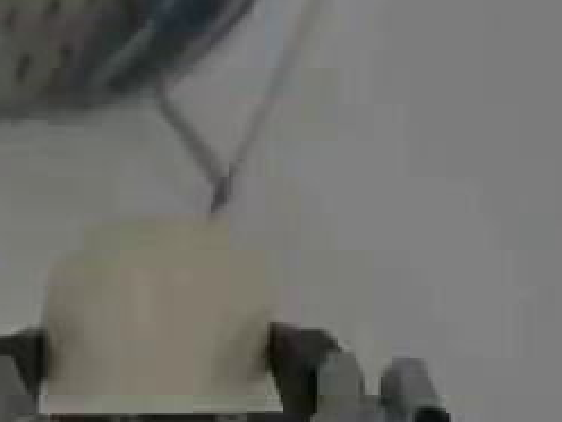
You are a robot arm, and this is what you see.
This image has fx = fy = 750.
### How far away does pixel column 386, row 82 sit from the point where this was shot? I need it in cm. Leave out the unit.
70.5

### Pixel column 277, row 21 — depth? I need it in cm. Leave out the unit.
62.5

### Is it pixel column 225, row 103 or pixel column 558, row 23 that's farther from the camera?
pixel column 558, row 23

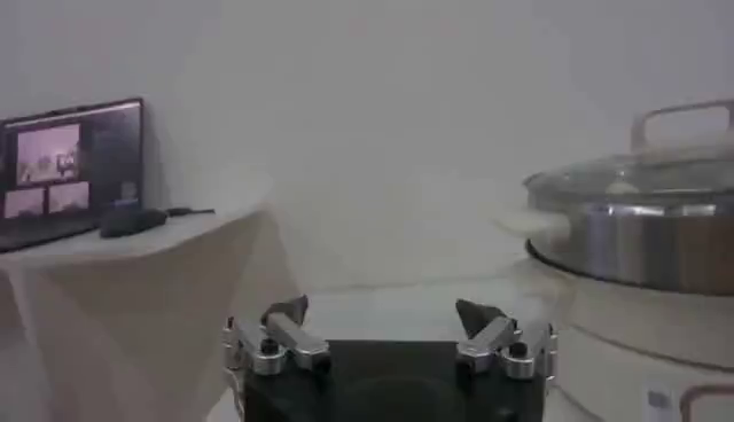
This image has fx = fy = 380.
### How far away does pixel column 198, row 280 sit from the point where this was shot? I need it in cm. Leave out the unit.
80.8

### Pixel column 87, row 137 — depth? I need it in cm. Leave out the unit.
76.7

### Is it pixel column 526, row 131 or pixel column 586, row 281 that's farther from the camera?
pixel column 526, row 131

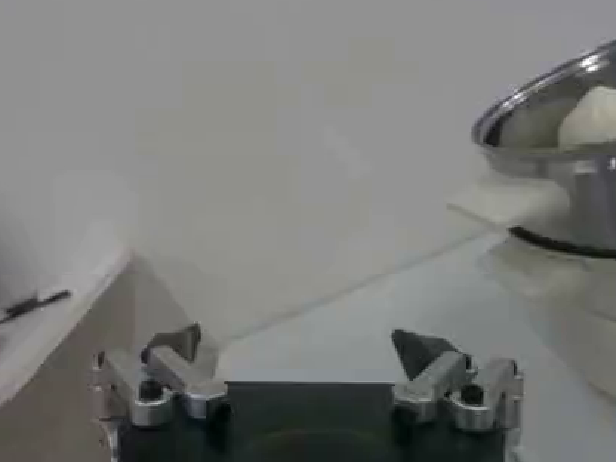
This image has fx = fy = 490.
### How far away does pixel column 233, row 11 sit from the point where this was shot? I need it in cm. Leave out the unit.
61.3

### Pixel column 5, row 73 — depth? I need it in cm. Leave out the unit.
62.7

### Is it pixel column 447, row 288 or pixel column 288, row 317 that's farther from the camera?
pixel column 288, row 317

